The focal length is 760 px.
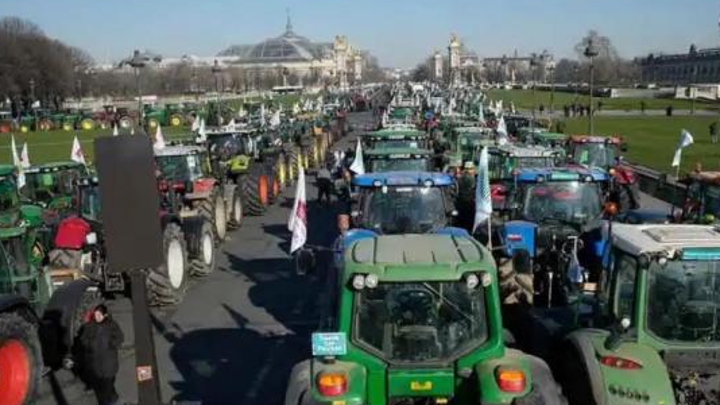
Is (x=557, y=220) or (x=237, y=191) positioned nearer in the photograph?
(x=557, y=220)

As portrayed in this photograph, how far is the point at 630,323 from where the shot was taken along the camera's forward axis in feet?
19.5

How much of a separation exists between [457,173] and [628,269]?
560 inches

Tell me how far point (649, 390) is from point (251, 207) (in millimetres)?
17217

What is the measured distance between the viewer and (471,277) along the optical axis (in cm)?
532

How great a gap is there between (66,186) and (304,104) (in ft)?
145

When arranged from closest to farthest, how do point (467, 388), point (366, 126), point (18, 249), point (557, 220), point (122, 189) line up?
1. point (122, 189)
2. point (467, 388)
3. point (18, 249)
4. point (557, 220)
5. point (366, 126)

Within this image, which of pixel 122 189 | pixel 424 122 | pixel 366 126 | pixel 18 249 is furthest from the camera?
pixel 366 126

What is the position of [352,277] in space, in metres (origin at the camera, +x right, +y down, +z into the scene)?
(-0.05, 0.53, 5.39)

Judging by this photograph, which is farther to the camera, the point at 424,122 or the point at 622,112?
the point at 622,112

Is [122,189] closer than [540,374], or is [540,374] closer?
[122,189]

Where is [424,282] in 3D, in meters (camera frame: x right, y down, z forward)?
(0.45, 0.57, 5.42)

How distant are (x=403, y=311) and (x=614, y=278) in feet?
6.99

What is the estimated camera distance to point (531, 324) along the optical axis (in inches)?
320

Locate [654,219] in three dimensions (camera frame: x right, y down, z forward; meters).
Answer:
(4.55, 0.26, 11.86)

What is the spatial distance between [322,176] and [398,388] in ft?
48.6

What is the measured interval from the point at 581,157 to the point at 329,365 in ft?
58.1

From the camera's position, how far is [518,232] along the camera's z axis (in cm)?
1128

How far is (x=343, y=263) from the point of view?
5701 millimetres

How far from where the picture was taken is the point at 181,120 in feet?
201

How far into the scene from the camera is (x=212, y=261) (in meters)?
15.6

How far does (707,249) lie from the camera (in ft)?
19.1

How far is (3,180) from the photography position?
13.5 m
